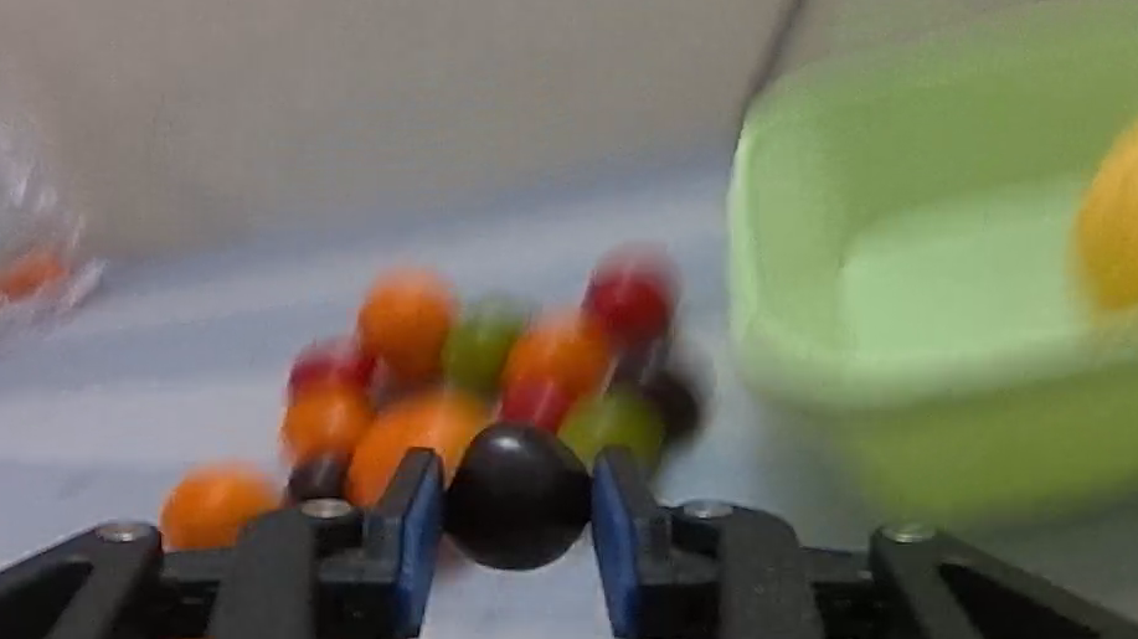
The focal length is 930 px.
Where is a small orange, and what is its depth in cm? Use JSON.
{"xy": [407, 313], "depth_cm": 27.3}
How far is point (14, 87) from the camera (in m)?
0.528
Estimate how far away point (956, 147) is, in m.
0.240
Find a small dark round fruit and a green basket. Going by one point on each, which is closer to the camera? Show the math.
Small dark round fruit: at (518, 498), depth ≈ 13.4 cm
Green basket: at (904, 297), depth ≈ 22.8 cm
Compare the depths: 13.4 < 22.8
Answer: small dark round fruit
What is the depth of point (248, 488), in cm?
21.9
